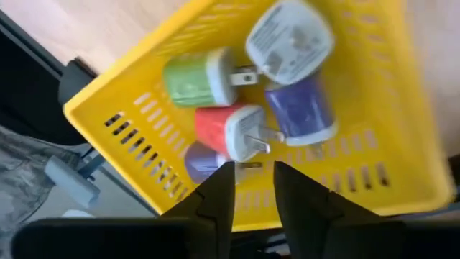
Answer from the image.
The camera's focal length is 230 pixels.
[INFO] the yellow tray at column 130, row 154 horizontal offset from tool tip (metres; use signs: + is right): -0.08
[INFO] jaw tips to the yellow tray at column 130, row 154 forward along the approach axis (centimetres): 4
